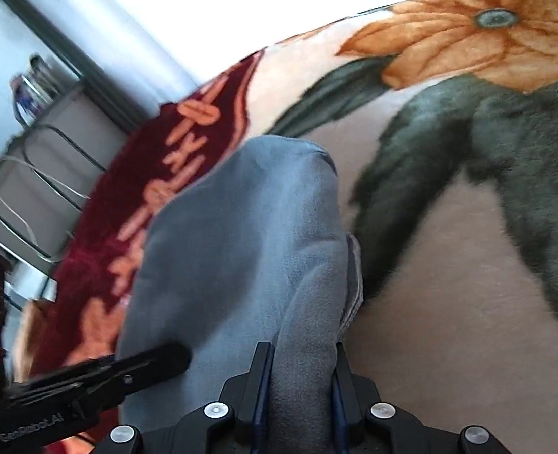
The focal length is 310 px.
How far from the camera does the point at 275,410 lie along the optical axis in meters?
0.09

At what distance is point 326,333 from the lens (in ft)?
0.34

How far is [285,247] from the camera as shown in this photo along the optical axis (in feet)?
0.46

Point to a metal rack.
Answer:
(29,135)

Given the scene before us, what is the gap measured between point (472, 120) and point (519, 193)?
83 millimetres

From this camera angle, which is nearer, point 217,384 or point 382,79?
point 217,384

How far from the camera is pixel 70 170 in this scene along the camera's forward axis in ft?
2.27

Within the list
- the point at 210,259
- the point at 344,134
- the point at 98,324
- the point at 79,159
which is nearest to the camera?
the point at 210,259

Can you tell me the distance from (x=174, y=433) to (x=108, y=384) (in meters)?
0.07

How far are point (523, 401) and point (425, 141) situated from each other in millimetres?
186

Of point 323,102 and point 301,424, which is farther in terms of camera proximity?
point 323,102

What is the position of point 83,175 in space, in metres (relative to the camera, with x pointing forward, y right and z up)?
(0.717, -0.529, 0.156)

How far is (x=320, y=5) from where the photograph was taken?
1.988ft

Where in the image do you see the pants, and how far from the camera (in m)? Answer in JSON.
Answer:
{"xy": [246, 261], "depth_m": 0.160}

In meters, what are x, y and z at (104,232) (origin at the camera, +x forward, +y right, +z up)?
(0.496, -0.312, 0.001)

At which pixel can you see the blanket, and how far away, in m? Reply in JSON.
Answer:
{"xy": [529, 261], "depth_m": 0.119}

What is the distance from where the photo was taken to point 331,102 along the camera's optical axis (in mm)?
370

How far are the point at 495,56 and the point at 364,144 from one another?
21.7 centimetres

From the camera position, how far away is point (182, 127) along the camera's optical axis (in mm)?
613

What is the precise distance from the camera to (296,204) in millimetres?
153
